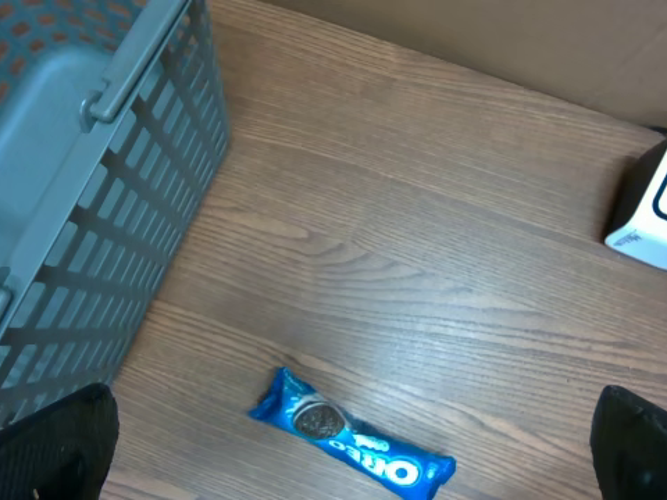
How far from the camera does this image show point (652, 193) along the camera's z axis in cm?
42.9

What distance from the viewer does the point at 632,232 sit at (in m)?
0.44

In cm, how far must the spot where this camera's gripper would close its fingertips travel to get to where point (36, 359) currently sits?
25.1

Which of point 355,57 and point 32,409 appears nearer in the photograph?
point 32,409

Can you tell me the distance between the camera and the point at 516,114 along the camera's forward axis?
1.711 feet

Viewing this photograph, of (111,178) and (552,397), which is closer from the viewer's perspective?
(111,178)

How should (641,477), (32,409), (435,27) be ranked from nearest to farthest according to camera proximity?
1. (641,477)
2. (32,409)
3. (435,27)

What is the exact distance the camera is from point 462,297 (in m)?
0.48

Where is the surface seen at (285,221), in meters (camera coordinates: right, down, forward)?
(-0.051, -0.031, 0.493)

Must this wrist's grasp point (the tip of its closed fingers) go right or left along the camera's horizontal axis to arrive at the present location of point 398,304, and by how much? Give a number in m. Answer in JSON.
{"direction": "right", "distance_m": 0.066}

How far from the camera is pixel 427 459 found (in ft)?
1.36

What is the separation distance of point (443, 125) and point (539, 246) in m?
0.17

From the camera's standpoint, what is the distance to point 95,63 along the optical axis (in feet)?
1.65

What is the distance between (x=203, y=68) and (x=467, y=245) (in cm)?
31.5

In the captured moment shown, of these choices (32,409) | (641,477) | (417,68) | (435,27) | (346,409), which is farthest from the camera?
(417,68)

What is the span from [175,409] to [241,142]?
29.1 centimetres

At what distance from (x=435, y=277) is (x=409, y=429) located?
15.9 cm

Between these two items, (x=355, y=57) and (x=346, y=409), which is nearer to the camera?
(x=346, y=409)

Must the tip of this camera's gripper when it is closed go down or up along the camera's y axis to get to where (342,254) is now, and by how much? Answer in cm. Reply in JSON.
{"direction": "up", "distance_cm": 2.9}

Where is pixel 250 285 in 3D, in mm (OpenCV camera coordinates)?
(-86, 37, 479)

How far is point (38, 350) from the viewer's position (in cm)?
26.8

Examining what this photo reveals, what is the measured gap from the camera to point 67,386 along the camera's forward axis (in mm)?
331

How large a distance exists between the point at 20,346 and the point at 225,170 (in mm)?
297

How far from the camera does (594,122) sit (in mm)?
520

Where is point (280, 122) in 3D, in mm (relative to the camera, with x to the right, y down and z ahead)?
(-60, -145, 517)

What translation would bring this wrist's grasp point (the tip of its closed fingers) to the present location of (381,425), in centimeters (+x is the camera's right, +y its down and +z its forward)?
(4.6, 14.3, 35.7)

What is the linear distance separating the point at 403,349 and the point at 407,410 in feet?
0.20
